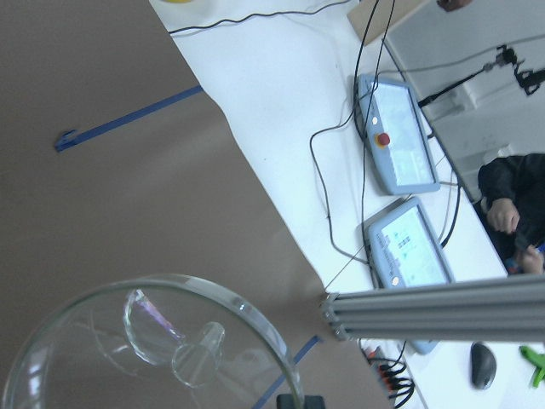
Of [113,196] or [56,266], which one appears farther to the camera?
[113,196]

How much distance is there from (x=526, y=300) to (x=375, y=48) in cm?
83.6

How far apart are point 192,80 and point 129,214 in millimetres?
217

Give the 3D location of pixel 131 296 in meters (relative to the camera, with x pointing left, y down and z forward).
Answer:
(0.075, 0.048, 0.211)

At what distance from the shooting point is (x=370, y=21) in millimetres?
964

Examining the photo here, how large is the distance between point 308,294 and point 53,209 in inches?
13.93

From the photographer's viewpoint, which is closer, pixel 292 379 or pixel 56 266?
pixel 292 379

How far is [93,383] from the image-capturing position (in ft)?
0.663

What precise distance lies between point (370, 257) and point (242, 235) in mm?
376

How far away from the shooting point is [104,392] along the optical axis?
0.670 ft

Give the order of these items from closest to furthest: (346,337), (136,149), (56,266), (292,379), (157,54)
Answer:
(292,379), (56,266), (136,149), (157,54), (346,337)

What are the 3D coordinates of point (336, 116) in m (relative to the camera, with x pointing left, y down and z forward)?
(-0.142, -0.202, 0.883)

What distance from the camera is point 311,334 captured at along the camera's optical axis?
57.1cm

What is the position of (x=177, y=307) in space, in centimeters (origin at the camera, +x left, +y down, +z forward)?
(5.1, 5.4, 21.2)

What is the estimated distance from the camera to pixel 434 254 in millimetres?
919

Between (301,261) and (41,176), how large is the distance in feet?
1.167

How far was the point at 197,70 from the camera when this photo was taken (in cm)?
69.8

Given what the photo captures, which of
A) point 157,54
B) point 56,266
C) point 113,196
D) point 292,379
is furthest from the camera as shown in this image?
point 157,54

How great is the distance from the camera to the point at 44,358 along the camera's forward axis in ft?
0.628

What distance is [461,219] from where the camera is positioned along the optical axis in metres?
1.072

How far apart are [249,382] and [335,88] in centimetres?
79.8

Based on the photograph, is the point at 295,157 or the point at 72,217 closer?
the point at 72,217

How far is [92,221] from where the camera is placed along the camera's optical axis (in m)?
0.440
